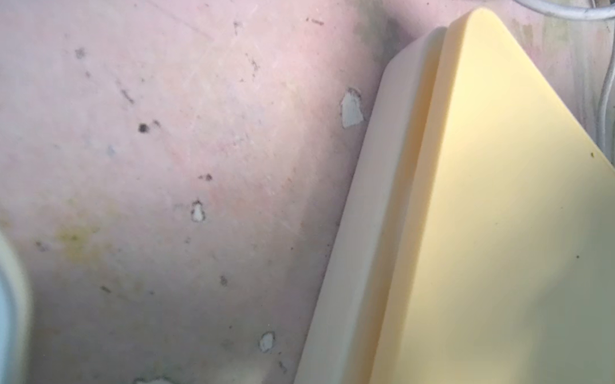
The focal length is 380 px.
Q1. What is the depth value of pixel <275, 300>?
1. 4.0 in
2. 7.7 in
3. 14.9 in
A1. 1.

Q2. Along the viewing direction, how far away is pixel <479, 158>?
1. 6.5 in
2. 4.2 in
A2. 2.

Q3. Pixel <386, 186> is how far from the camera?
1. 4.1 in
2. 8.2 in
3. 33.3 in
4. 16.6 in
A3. 1.

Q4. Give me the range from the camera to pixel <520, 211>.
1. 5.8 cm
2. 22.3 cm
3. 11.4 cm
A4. 3.

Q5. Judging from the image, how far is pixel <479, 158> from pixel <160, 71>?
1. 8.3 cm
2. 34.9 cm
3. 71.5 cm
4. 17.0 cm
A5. 1.

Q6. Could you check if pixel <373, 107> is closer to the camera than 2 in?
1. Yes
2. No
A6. 2.

